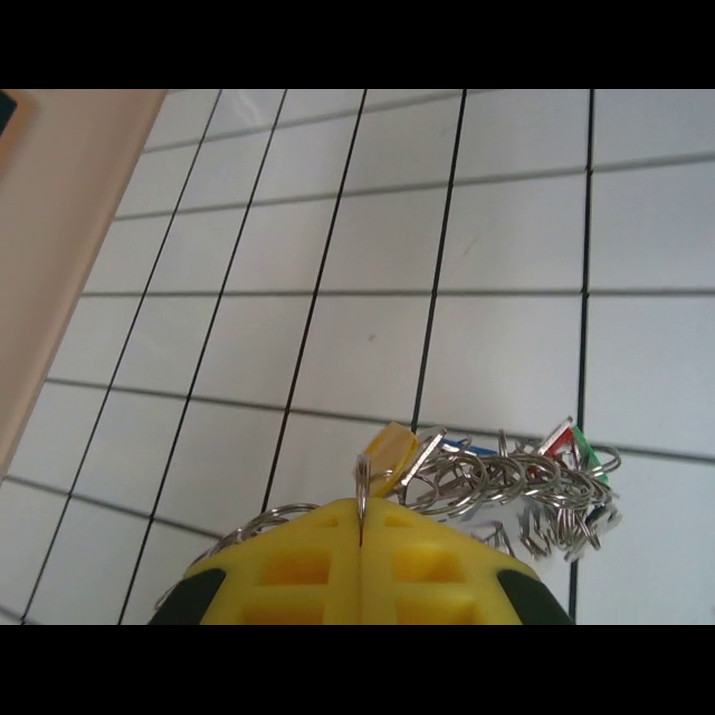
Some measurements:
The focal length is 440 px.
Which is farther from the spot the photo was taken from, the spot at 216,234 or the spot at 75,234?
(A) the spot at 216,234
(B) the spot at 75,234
B
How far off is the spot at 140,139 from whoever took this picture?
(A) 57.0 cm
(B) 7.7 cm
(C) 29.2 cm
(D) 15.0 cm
A
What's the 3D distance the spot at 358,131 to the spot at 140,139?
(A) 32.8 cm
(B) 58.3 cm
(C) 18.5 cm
A
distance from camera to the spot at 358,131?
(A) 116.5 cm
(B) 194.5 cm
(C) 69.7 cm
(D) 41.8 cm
D
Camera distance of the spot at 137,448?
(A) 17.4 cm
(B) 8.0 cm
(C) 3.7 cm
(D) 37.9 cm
D
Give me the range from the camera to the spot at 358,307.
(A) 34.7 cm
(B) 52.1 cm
A
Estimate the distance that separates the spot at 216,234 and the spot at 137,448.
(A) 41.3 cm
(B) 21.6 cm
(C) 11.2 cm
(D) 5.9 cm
B
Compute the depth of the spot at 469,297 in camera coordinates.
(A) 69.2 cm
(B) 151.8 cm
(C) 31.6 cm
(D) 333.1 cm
C
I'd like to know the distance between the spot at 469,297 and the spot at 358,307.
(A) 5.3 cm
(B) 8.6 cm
B
